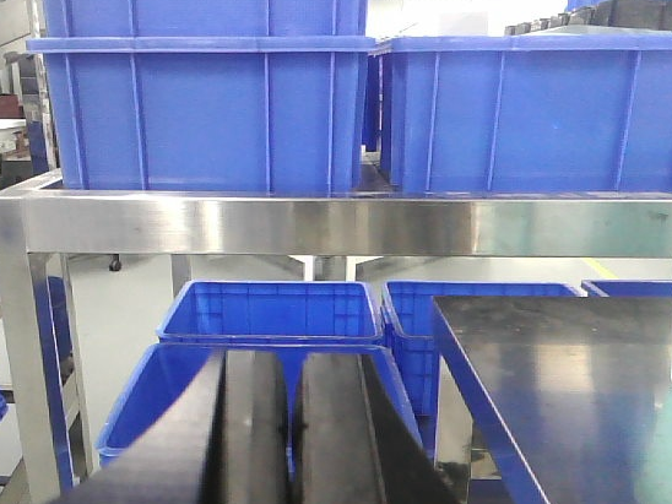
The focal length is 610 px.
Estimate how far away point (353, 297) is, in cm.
136.6
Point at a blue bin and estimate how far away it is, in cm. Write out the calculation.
Position in the image: (207, 114)
Edges: (55, 116), (361, 116)
Apparent span = 361 - 55 = 306 px
Actual span ≈ 31.8 cm
Depth = focal length × actual span / apparent span = 610 × 31.8 / 306 = 63.4 cm
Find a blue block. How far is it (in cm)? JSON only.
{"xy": [167, 368], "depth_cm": 106.3}
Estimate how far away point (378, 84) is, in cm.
81.2
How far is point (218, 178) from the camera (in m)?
0.646
